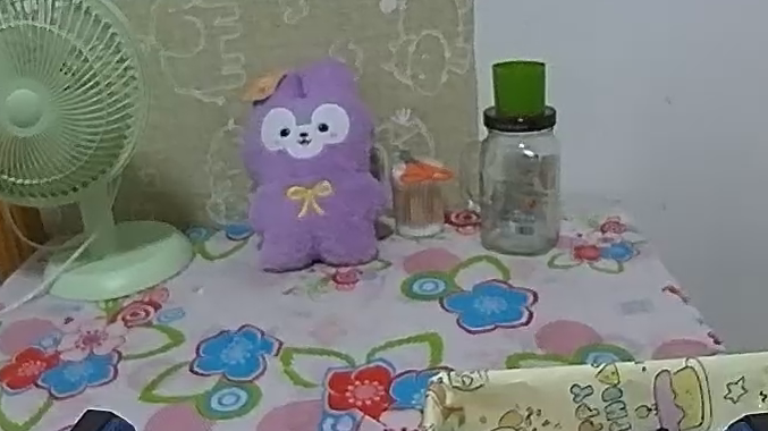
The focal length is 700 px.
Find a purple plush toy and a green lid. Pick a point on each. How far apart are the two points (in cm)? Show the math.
Purple plush toy: pixel (315, 202), depth ≈ 67.7 cm
Green lid: pixel (517, 78), depth ≈ 64.6 cm
Gap across the image ≈ 22.5 cm
Depth gap = 67.7 - 64.6 = 3.1 cm
Straight-line distance = sqrt(gap across the image^2 + depth gap^2) = sqrt(22.5^2 + 3.1^2) = 22.7 cm
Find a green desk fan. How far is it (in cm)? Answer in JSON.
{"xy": [38, 100], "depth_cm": 52.8}
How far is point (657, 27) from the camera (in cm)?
76.4
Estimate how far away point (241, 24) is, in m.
0.74
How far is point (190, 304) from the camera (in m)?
0.64
